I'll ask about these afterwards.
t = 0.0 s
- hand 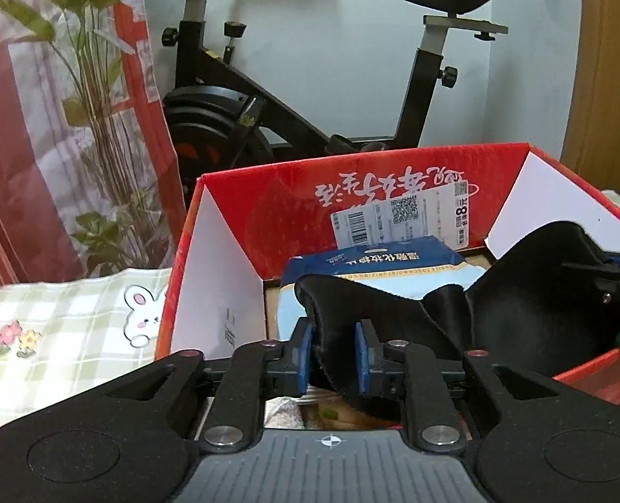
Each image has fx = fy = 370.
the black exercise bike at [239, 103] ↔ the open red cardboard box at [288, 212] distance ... 671 mm.
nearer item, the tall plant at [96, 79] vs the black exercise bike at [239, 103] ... The tall plant.
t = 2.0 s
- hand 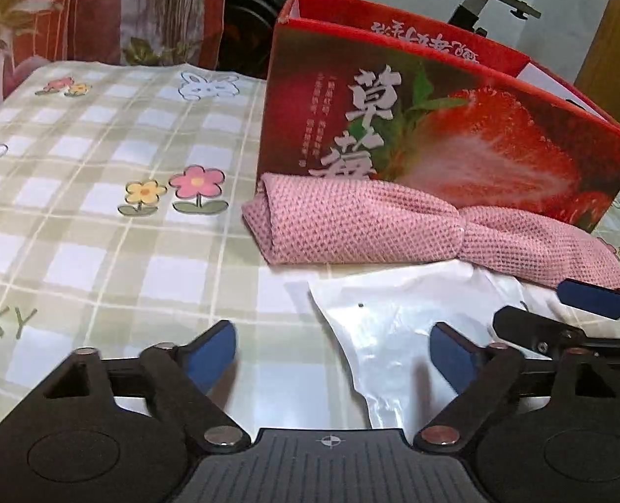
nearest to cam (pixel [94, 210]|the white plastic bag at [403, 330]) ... The white plastic bag at [403, 330].
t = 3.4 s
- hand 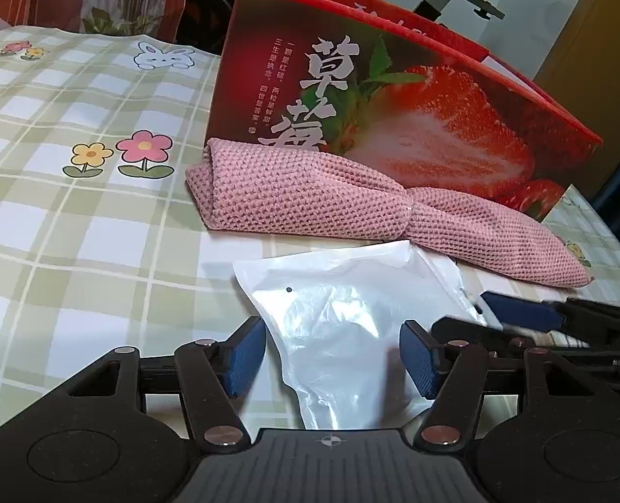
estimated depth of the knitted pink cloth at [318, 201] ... 211 mm.
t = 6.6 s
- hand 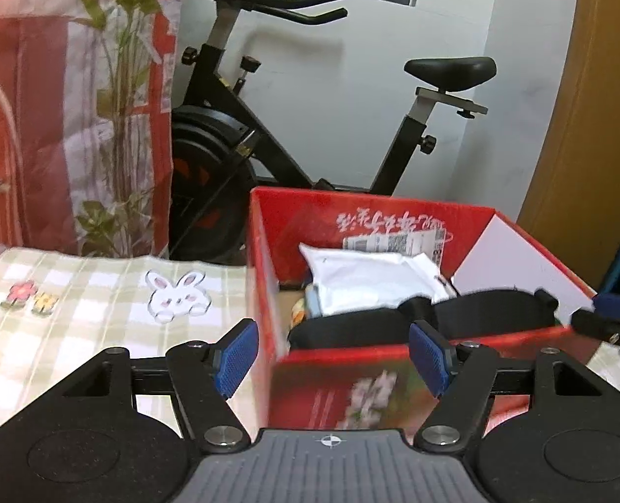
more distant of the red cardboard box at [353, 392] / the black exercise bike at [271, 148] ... The black exercise bike.
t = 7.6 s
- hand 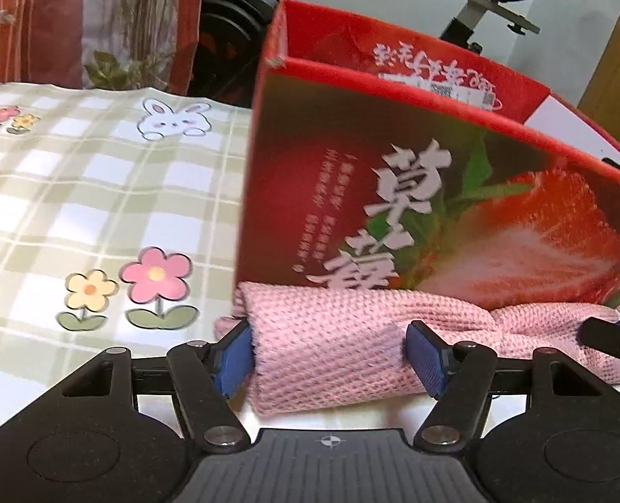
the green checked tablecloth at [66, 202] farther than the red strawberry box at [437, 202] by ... 70 mm.
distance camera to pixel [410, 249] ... 161 mm.
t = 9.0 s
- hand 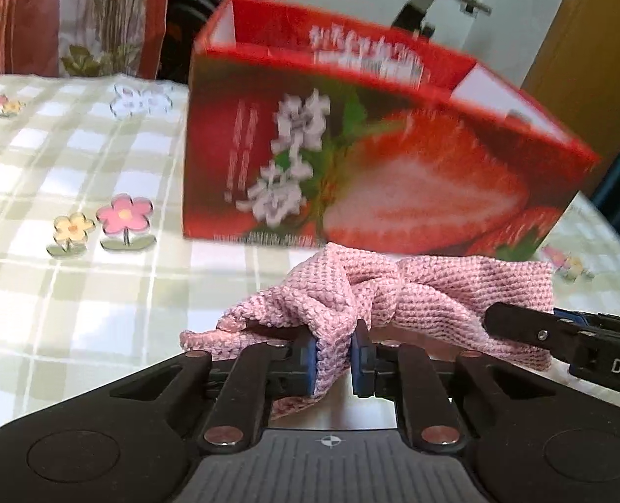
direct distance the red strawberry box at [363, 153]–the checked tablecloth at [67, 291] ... 194 mm.
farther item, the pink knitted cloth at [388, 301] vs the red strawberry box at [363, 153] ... The red strawberry box.
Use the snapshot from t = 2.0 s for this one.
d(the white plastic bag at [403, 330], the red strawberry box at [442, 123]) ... 127 mm.
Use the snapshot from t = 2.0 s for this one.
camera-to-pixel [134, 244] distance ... 211 mm.
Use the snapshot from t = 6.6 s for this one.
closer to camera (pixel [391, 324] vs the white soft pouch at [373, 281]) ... Pixel [391, 324].
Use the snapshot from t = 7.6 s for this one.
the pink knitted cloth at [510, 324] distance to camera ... 184 mm.
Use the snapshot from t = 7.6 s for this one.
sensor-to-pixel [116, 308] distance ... 173 mm.
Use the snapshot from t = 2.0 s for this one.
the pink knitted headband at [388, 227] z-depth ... 216 mm.
